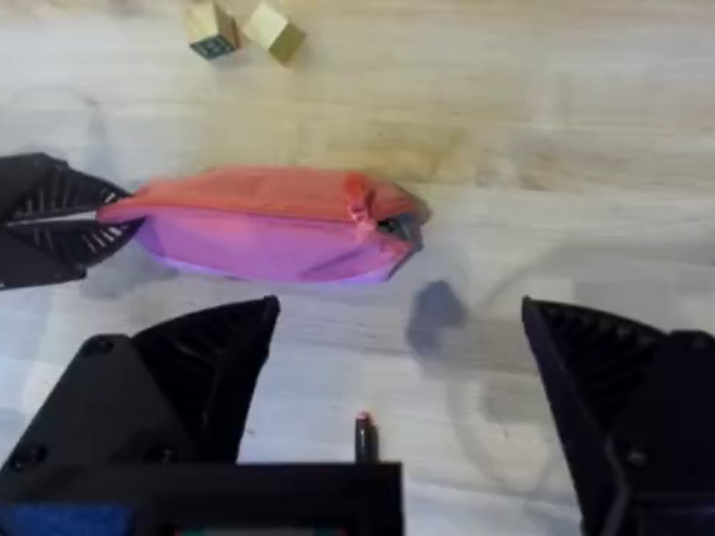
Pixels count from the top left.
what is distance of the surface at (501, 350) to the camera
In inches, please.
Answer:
15.7 inches
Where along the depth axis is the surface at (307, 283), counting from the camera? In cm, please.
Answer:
44.3 centimetres
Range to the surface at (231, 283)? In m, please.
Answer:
0.461 metres
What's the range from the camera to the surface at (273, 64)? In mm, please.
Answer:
462 millimetres
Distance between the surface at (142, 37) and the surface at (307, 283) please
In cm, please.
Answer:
27.3 centimetres
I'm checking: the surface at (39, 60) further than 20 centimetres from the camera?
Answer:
yes
